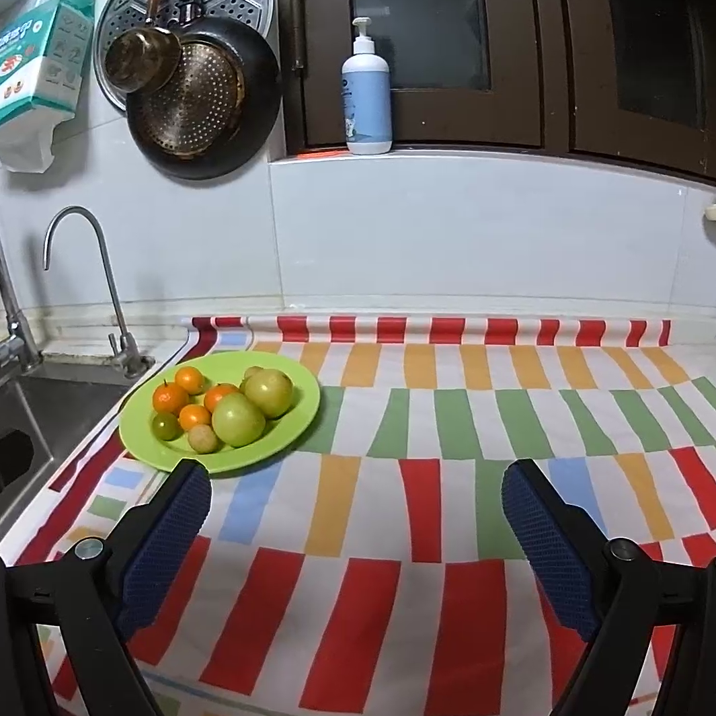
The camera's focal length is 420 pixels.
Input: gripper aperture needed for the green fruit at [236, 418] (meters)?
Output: 0.047
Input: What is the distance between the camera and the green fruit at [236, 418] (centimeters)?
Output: 35.7
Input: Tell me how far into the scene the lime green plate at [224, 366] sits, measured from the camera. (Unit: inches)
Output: 19.6
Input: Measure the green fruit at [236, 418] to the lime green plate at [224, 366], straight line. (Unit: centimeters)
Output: 15.7
